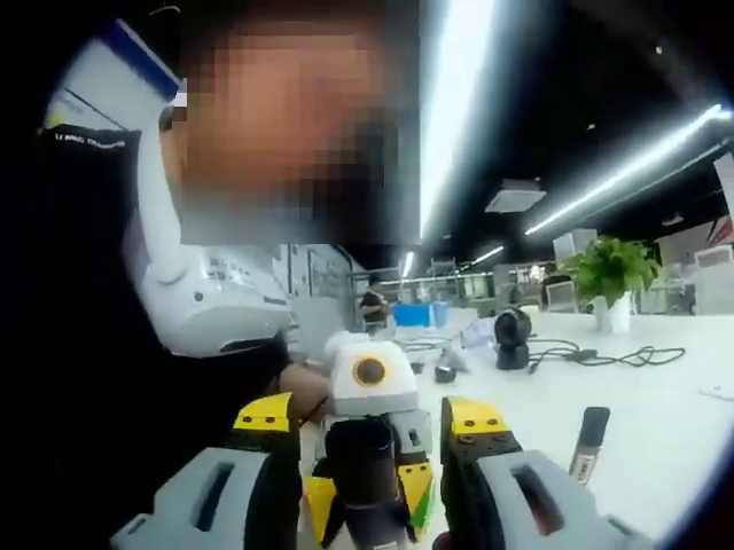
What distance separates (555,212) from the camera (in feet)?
12.265

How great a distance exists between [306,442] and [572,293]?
3.751m

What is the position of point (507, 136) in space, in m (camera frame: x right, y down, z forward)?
(1.572, -1.770, 2.270)

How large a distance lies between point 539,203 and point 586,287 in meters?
4.179

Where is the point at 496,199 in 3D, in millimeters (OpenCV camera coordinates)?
(1992, -1392, 3617)

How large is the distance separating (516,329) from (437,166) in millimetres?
3074

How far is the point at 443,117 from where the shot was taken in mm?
2021

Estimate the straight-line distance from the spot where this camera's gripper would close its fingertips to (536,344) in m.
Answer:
0.735

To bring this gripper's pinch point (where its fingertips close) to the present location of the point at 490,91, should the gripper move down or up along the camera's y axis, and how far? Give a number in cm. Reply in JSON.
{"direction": "up", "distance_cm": 191.0}

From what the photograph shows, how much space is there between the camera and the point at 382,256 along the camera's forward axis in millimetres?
5637

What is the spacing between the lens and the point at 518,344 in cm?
49.8

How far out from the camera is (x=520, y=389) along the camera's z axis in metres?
0.363

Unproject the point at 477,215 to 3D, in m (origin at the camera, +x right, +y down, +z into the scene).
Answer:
(2.041, -1.359, 4.587)

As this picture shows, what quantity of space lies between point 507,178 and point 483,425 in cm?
404.6

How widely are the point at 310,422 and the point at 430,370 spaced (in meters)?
0.354

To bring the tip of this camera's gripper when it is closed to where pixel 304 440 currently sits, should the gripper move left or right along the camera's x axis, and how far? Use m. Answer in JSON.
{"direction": "left", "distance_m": 0.113}

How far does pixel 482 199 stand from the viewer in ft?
12.941

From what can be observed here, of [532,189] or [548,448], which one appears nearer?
[548,448]

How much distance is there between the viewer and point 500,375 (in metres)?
0.463

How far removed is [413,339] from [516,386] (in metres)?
0.710

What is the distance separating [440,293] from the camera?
5.578 m

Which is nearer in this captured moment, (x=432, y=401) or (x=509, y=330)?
(x=432, y=401)

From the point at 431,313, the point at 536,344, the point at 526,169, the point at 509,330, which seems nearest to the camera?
the point at 509,330

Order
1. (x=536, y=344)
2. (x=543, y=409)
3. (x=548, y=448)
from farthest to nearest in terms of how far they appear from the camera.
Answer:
(x=536, y=344) > (x=543, y=409) > (x=548, y=448)

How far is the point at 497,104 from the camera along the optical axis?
1.794 m

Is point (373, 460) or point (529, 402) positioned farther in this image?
point (529, 402)

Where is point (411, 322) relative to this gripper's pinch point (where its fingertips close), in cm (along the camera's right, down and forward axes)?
(19.5, 19.9, 137.9)
